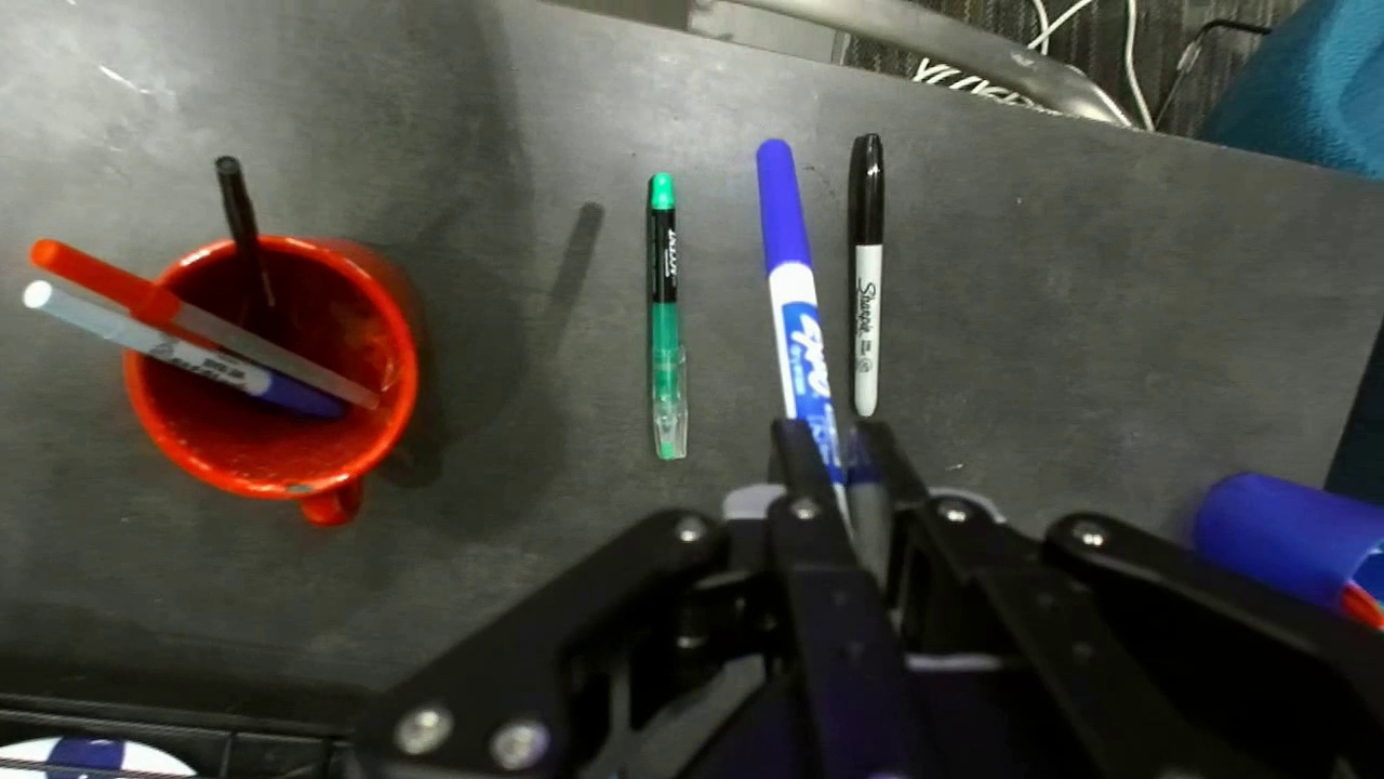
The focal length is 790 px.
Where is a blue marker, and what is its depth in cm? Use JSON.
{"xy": [814, 407], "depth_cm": 16.7}
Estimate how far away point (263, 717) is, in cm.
36.3
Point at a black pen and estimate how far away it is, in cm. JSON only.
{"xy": [867, 155], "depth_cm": 36.6}
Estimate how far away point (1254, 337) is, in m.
0.45
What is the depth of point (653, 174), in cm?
35.6
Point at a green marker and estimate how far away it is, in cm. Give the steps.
Location: (665, 344)
Endpoints: (663, 173), (671, 459)
Size in pixels = sqrt((671 - 663)^2 + (459 - 173)^2) = 286 px
Physical size: about 13.2 cm
Distance = focal length * physical size / size in pixels = 790 * 13.2 / 286 = 36.5 cm
